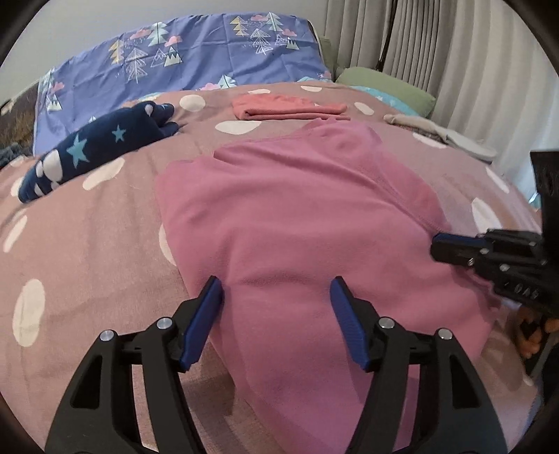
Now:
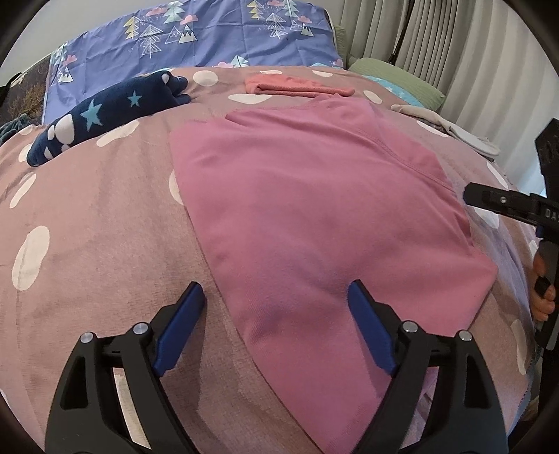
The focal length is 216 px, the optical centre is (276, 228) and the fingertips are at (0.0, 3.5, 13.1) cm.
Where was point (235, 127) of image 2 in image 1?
[224, 167]
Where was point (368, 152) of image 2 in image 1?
[369, 192]
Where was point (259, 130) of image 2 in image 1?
[249, 168]
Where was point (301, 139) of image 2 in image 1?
[295, 179]
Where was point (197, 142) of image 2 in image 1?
[184, 186]
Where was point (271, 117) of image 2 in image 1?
[263, 151]
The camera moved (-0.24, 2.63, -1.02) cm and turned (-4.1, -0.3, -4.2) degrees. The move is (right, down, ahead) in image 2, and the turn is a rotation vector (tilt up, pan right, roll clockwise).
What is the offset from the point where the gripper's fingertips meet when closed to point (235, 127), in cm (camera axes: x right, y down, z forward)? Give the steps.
Same point in image 1: (224, 167)
Lens distortion: too large to triangulate
Estimated depth ≈ 19.3 cm
Right of the camera ≈ -4.0 cm
Down from the camera ≈ -9.8 cm
Offset = (right, down, depth) - fingertips = (-4.0, -9.8, 19.3) - (0.0, 3.5, 13.1) = (-4.0, -13.3, 6.2) cm
Would the fingertips close on that exact spot? no
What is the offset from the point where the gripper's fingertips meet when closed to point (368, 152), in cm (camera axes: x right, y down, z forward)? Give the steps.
Same point in image 1: (369, 192)
Lens distortion: too large to triangulate
Estimated depth ≈ 17.9 cm
Right of the camera ≈ 8.6 cm
Down from the camera ≈ -7.1 cm
Offset = (right, down, depth) - fingertips = (8.6, -7.1, 17.9) - (0.0, 3.5, 13.1) = (8.6, -10.6, 4.8) cm
Would the fingertips close on that exact spot? no
